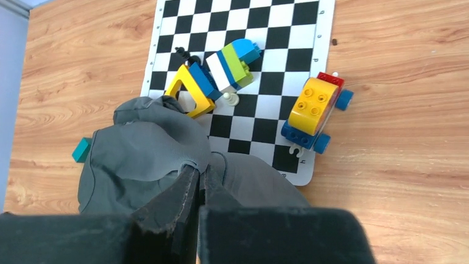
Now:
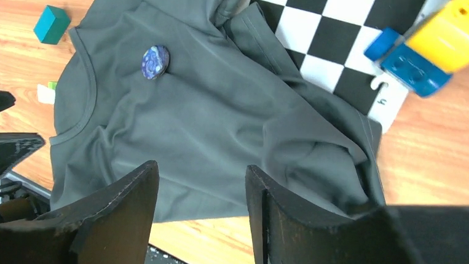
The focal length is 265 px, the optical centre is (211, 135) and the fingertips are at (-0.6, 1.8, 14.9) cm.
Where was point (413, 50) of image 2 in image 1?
[293, 127]
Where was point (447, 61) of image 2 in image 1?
[307, 130]
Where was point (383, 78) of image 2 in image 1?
[295, 146]
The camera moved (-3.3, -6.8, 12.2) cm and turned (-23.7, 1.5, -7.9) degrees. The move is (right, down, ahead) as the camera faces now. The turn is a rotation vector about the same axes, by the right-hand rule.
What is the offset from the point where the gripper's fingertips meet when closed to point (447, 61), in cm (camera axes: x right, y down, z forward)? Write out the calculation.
Same point in image 1: (307, 130)
Lens distortion: small
With the camera's turn undone = (307, 130) rotated by (23.7, -1.5, 7.9) degrees = (315, 28)
Disparity in x = 315 - 447 = -132 px
Pixels from centre = 315 - 211 = 104 px
Depth = (focal length * move right - pixels from centre * move ahead) / disparity = (265 * (-3.3) - 104 * 12.2) / (-132) = (-874.5 - 1268.8) / (-132) = -2143.3 / (-132) = 16.2 cm
Right of the camera ≈ 14.6 cm
Down from the camera ≈ -4.6 cm
Offset = (right, down, depth) - fingertips = (14.6, -4.6, 16.2) - (-0.6, 1.8, 14.9) = (15.2, -6.4, 1.3) cm
Between the fingers? no
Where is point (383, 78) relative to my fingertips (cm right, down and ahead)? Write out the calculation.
Same point in image 1: (295, 146)
Lens distortion: small
With the camera's turn undone = (295, 146) rotated by (23.7, -1.5, 7.9) degrees = (298, 44)
Disparity in x = 298 - 383 = -85 px
Pixels from centre = 298 - 211 = 87 px
Depth = (focal length * move right - pixels from centre * move ahead) / disparity = (265 * (-3.3) - 87 * 12.2) / (-85) = (-874.5 - 1061.4) / (-85) = -1935.9 / (-85) = 22.8 cm
Right of the camera ≈ 15.1 cm
Down from the camera ≈ -5.0 cm
Offset = (right, down, depth) - fingertips = (15.1, -5.0, 22.8) - (-0.6, 1.8, 14.9) = (15.7, -6.8, 7.9) cm
Between the fingers? no
